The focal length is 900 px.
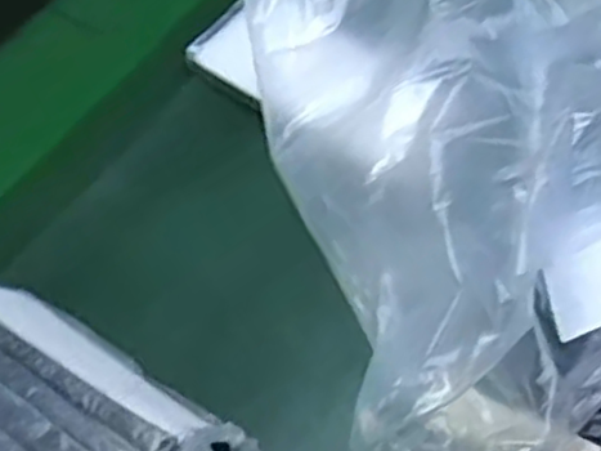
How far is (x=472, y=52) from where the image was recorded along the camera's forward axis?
0.45 m

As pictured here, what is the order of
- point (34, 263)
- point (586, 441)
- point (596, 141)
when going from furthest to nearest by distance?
point (34, 263) > point (586, 441) > point (596, 141)

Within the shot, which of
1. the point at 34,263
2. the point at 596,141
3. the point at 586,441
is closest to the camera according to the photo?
the point at 596,141

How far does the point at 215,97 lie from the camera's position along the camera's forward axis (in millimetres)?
583

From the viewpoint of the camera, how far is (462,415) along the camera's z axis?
0.43 meters

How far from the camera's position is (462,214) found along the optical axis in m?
0.41

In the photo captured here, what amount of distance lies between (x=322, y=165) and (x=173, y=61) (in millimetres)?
188

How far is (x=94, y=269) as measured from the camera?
21.30 inches

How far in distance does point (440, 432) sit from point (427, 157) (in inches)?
4.99

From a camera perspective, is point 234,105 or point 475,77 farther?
point 234,105

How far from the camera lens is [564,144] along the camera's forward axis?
38.9 centimetres

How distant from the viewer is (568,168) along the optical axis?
38.6 cm

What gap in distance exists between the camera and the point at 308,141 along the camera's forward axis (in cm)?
48.1

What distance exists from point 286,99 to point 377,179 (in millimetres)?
99

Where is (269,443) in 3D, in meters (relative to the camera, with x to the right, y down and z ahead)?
(-0.015, 0.111, 0.475)

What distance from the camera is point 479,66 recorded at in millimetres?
445

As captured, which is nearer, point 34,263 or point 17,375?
point 17,375

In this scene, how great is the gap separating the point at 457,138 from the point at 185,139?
0.674 ft

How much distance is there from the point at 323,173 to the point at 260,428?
0.14 meters

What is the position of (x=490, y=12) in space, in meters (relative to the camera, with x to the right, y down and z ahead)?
(0.102, -0.114, 0.470)

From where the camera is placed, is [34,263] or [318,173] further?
[34,263]

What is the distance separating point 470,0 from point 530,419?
0.22m

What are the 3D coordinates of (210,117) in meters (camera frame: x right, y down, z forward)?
(-0.055, -0.068, 0.575)
